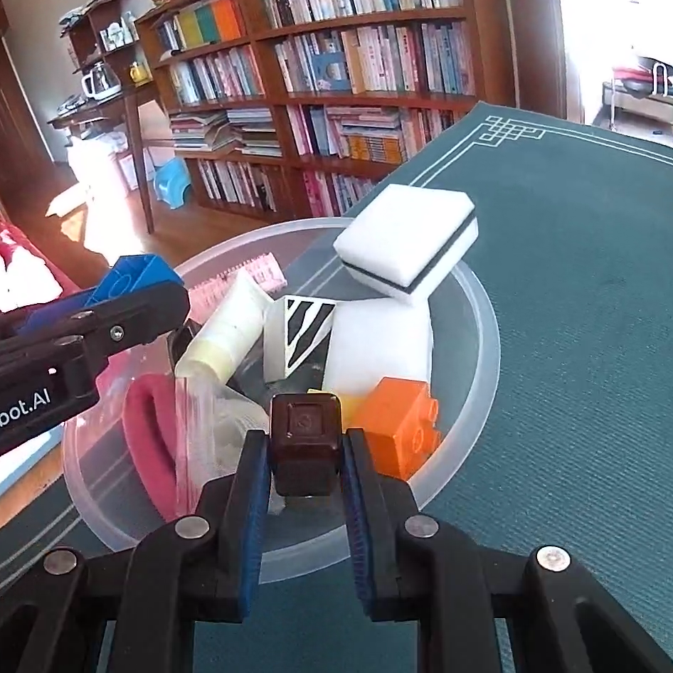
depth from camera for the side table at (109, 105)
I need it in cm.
183.2 cm
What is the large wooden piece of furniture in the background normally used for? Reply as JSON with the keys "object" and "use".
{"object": "bookcase", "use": "storing and displaying books"}
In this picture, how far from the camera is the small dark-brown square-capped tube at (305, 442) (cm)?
11.3 cm
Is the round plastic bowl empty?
No, it holds several items.
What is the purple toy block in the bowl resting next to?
The toy block in the bowl is orange, not purple, and it sits next to a white sponge-like block.
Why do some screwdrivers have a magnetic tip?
A magnetic tip holds a steel screw in place so it is less likely to fall off while being driven.
